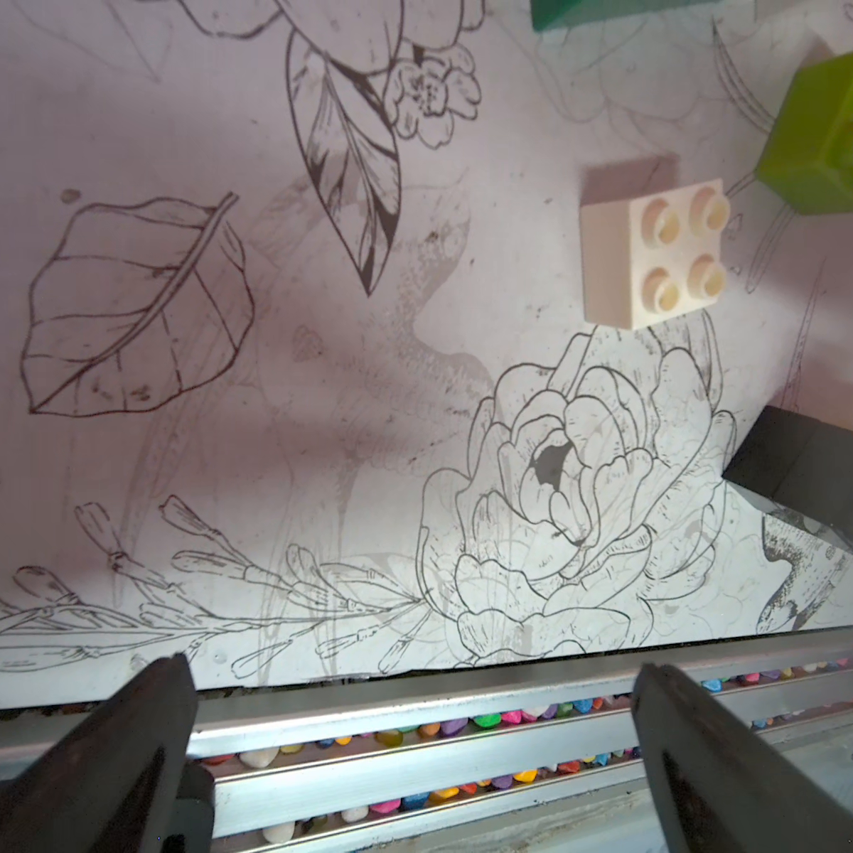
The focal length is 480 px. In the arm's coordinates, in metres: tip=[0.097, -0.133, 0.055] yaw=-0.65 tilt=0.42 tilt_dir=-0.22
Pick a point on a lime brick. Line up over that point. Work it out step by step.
Lime brick: at (849, 108)
Where the gripper would land: (354, 554)
Error right in the image ~ 0.146 m
Error up in the image ~ 0.115 m
Image right, in the arm's axes = (cos(yaw), sin(yaw)) = (cos(-0.65), sin(-0.65)) = (0.796, -0.605)
Image up, in the arm's axes = (-sin(yaw), cos(yaw)) = (0.605, 0.796)
Move = error right * image right + error up * image up = 0.146 * (0.796, -0.605) + 0.115 * (0.605, 0.796) = (0.186, 0.003) m
Target = tip + move = (0.097, -0.133) + (0.186, 0.003) = (0.283, -0.130) m
Length of the move = sqrt(0.186**2 + 0.003**2) = 0.186 m
Already lined up (within 0.02 m)? 0.186 >= 0.02, so no
